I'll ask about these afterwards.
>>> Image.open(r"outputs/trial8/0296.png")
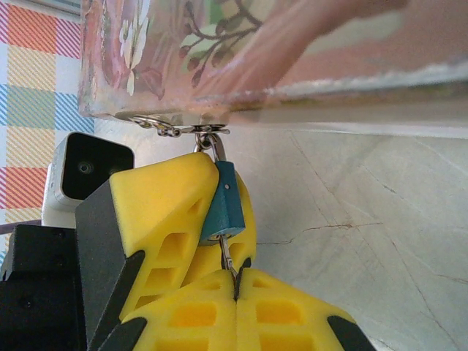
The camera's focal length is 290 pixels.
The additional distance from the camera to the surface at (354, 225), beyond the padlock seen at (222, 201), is 2.6 cm.
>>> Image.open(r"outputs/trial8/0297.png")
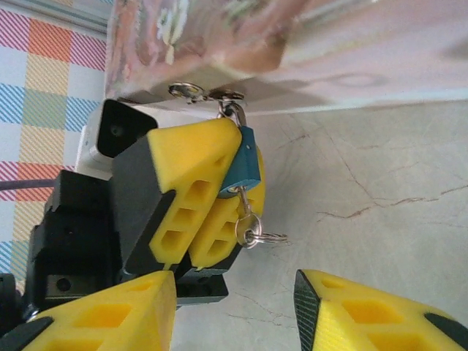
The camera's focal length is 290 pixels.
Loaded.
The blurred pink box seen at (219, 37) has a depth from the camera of 8.6 cm.
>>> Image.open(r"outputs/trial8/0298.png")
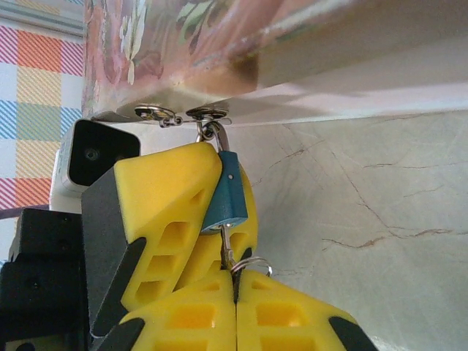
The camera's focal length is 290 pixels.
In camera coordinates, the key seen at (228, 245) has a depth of 9.9 cm.
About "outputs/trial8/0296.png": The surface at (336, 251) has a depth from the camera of 12.9 cm.
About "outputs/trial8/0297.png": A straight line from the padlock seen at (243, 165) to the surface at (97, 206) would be 7.9 cm long.
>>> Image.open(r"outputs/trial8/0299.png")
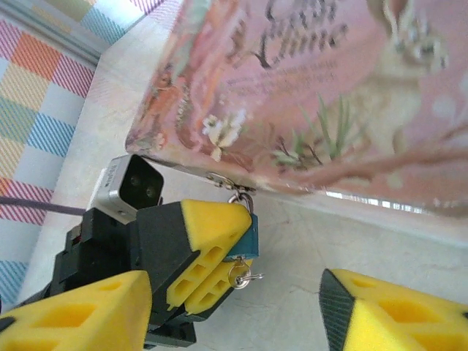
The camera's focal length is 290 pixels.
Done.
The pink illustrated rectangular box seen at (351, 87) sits 11.7 cm from the camera.
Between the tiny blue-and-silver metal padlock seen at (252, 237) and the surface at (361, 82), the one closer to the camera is the surface at (361, 82).
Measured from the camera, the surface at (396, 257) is 16.3 cm away.
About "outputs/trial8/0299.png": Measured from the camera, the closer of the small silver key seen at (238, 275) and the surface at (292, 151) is the surface at (292, 151).
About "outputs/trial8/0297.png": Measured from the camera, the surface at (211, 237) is 13.1 cm away.
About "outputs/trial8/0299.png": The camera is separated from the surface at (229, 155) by 15.7 cm.
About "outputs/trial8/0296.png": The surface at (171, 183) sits 9.7 cm from the camera.
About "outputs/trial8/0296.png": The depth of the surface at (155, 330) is 5.9 cm.
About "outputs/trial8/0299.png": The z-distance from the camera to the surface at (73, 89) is 76.0 cm.
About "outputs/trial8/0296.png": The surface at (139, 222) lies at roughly 9.0 cm from the camera.
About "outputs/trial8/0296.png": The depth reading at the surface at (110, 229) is 9.5 cm.
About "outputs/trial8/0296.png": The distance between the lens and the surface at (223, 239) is 10.0 cm.
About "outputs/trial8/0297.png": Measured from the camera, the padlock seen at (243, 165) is 11.5 cm away.
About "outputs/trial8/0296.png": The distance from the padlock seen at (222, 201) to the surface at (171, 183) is 1.8 cm.
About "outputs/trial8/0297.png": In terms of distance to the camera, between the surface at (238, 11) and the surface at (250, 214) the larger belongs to the surface at (250, 214).
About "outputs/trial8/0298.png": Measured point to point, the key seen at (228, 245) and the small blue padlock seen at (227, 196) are 1.8 cm apart.
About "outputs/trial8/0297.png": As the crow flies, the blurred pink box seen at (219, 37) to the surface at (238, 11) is 1.0 cm.
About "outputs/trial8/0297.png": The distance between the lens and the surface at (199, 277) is 14.7 cm.
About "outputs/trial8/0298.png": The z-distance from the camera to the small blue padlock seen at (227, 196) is 9.3 cm.
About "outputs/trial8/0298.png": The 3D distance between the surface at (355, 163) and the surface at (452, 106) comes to 4.1 cm.
